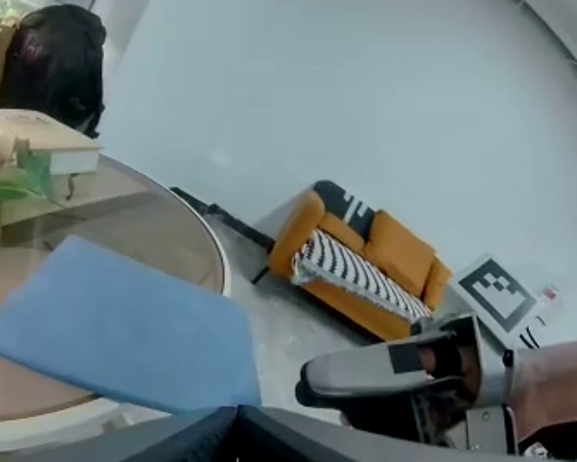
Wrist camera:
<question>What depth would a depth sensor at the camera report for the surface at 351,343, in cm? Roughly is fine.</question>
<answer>Estimated at 149 cm.</answer>
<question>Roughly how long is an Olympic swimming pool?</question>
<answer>50 metres</answer>
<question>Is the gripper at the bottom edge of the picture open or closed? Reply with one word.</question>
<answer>Closed</answer>
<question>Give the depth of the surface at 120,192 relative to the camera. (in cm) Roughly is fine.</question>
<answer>Estimated at 42 cm.</answer>
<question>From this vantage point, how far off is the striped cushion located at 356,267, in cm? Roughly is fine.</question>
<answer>Maybe 137 cm.</answer>
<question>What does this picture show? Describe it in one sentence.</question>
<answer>A tilted view of a room shows a flat blue item at a round table, a small orange sofa against a pale wall, and a second gripper device on the right.</answer>
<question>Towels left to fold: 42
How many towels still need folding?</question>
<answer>42 towels</answer>
